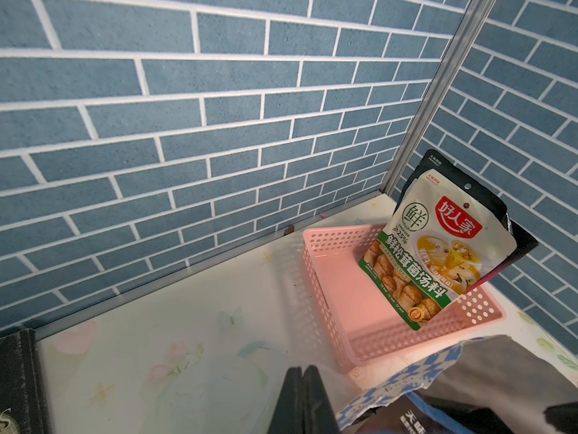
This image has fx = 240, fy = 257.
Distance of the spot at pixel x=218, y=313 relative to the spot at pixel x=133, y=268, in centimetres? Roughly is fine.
16 centimetres
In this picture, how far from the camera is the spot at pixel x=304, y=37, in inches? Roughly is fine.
14 inches
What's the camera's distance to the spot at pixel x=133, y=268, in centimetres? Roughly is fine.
42 centimetres
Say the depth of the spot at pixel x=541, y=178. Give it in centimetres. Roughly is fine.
48 centimetres
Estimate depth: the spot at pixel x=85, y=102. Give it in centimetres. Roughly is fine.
26 centimetres
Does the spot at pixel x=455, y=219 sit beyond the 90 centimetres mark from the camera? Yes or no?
no
